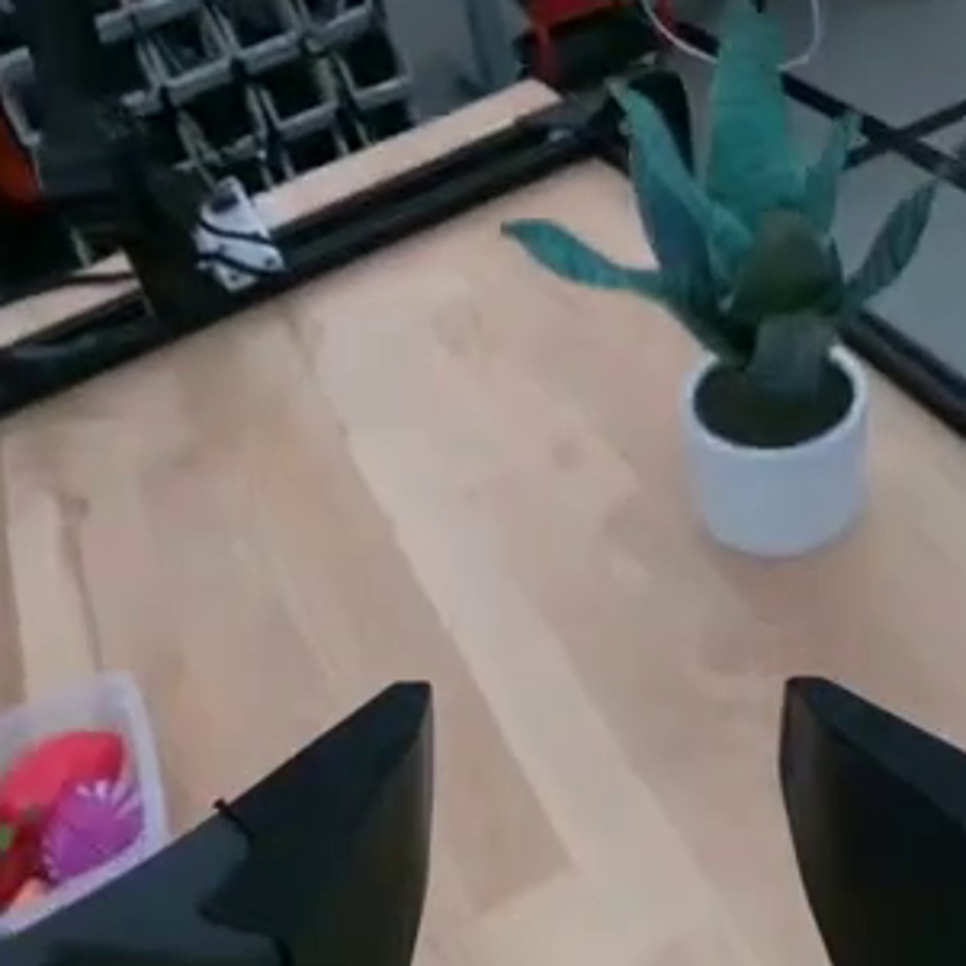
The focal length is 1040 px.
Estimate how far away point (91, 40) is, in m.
0.708
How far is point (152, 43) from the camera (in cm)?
203.7
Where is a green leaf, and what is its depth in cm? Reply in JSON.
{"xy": [897, 245], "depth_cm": 44.3}
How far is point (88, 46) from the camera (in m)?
0.704
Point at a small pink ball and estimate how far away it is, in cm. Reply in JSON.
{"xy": [97, 813], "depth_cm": 47.2}
